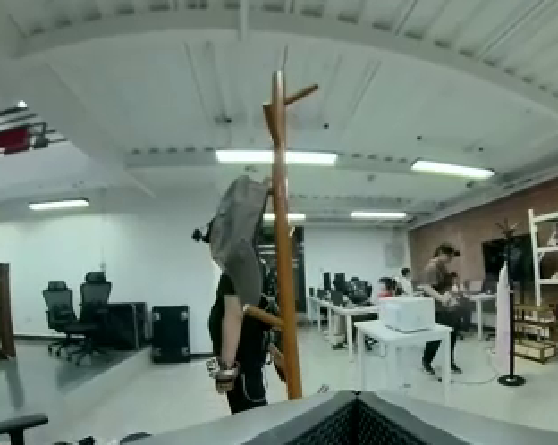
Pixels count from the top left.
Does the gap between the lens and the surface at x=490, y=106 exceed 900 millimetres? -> Yep.
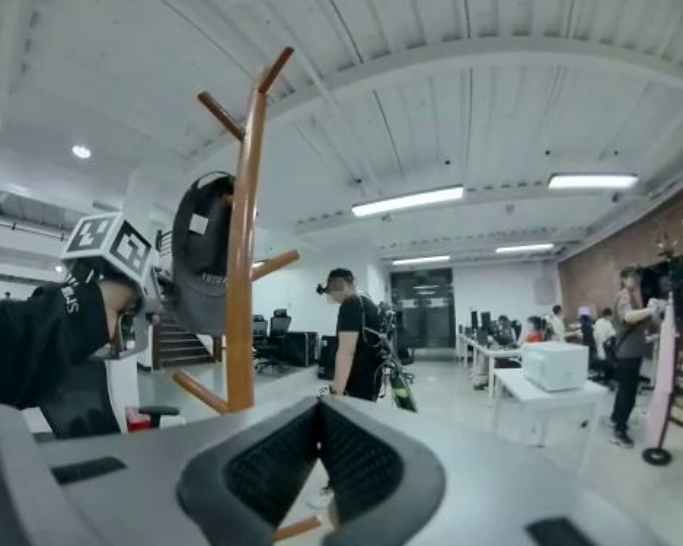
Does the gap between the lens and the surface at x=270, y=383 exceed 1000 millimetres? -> Yep.
